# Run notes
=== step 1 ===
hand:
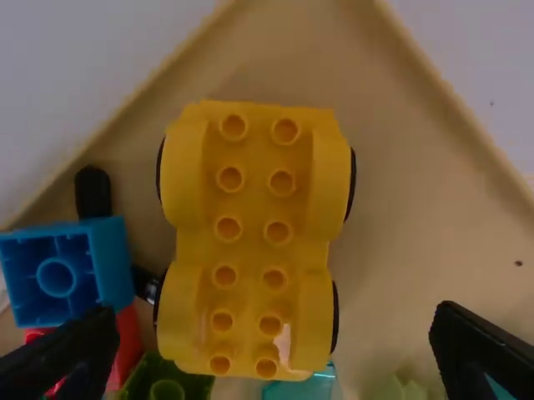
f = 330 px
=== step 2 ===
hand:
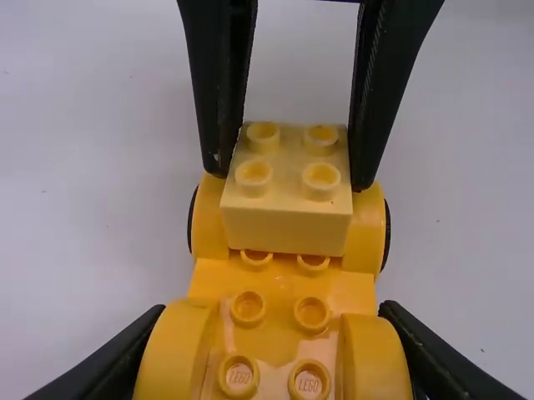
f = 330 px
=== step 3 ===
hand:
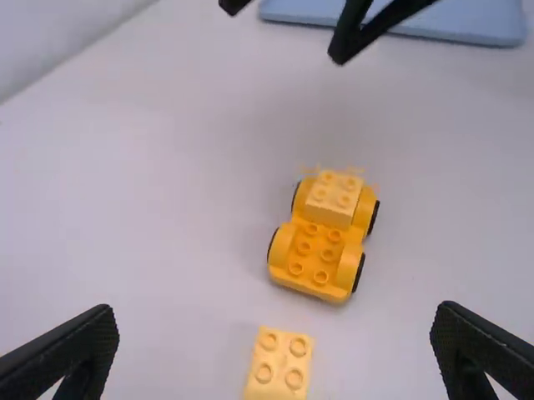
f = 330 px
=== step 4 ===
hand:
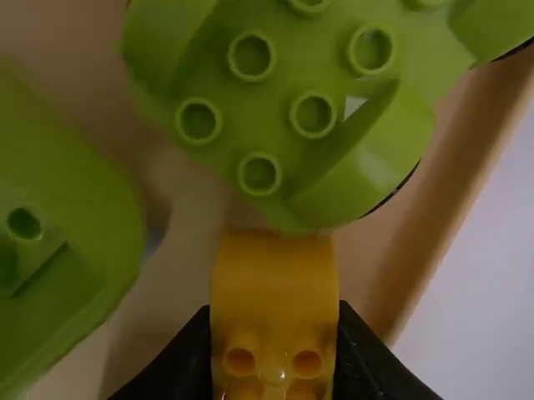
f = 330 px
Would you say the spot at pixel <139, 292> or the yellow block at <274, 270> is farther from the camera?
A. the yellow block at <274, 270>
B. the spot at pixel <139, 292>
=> B. the spot at pixel <139, 292>
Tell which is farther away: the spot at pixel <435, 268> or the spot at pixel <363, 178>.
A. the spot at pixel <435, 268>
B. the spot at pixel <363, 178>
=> A. the spot at pixel <435, 268>
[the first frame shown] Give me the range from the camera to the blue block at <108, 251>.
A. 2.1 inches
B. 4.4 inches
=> B. 4.4 inches
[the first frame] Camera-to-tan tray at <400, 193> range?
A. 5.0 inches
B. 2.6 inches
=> A. 5.0 inches
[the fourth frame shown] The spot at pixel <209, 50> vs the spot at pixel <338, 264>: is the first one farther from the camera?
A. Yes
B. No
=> B. No
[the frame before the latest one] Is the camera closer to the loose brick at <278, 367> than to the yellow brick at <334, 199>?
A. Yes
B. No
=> A. Yes
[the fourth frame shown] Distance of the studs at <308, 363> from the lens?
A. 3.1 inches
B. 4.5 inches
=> A. 3.1 inches
